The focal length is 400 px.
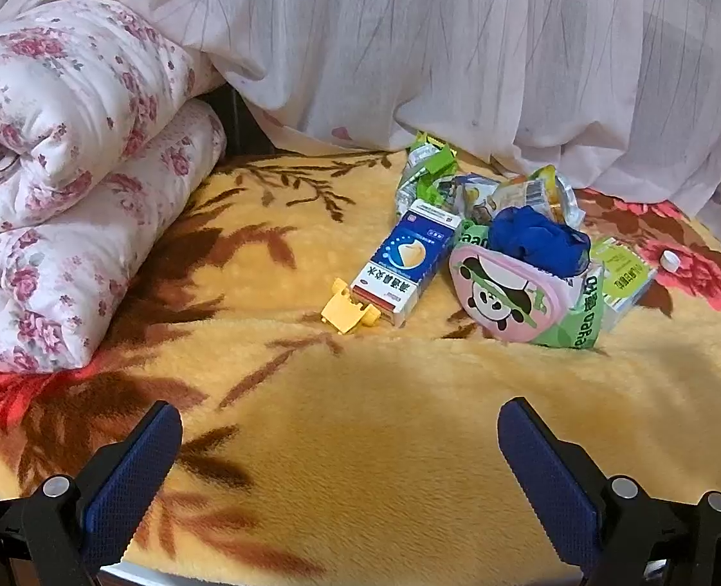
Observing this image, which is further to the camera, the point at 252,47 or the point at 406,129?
the point at 406,129

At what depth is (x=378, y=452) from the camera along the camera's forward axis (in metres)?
0.211

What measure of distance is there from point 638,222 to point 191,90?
0.742 meters

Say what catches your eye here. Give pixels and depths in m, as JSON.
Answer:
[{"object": "rolled flower quilt", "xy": [11, 188], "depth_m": 0.211}]

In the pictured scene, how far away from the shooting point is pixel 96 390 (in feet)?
0.729

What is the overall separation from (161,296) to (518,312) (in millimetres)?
327

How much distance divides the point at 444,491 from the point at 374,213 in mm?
372

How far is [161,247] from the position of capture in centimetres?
41.3

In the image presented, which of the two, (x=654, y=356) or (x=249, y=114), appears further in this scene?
(x=249, y=114)

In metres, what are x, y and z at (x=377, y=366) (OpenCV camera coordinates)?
(0.012, 0.051, 0.273)

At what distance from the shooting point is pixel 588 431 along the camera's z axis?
0.732ft

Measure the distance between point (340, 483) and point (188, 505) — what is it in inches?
3.31

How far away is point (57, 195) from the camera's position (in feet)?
0.735

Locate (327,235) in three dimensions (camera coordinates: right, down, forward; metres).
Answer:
(-0.036, -0.063, 0.429)

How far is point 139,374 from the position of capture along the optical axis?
0.244 meters

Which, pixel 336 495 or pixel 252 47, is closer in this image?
pixel 336 495

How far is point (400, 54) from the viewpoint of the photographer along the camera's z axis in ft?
1.723

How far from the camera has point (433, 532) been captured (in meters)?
0.179
